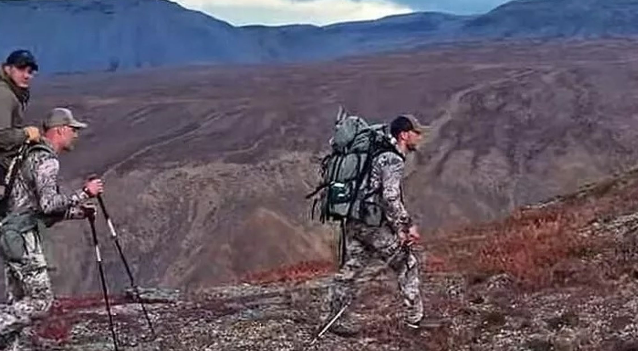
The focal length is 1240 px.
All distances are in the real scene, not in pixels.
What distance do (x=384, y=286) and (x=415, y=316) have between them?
12.3ft

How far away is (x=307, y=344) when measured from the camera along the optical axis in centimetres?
1728

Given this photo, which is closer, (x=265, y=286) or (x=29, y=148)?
(x=29, y=148)

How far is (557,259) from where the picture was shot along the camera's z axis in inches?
893

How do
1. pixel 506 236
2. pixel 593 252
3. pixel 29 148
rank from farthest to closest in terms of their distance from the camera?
pixel 506 236
pixel 593 252
pixel 29 148

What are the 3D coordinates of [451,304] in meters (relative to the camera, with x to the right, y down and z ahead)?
(2.10, 2.05, 19.72)

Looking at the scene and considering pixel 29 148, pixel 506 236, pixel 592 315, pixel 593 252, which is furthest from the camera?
pixel 506 236

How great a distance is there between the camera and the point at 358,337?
17.4 m

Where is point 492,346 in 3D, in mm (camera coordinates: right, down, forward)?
(2350, 2313, 16897)

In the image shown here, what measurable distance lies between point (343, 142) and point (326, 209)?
3.03 ft

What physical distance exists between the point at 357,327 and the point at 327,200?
2.24 metres

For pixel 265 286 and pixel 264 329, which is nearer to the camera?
pixel 264 329

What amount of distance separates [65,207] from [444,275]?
989cm

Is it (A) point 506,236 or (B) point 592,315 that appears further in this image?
(A) point 506,236

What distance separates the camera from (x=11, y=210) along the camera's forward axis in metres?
14.7

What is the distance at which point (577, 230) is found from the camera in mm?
26749

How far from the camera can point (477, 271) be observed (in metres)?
22.2

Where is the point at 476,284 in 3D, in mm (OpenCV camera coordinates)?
(2710, 1874, 21408)

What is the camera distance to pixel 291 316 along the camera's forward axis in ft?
64.2

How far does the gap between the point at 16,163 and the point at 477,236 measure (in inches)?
672

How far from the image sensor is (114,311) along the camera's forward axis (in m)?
21.1

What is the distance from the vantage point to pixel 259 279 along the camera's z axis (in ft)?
86.9

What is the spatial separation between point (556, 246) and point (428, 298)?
433 cm
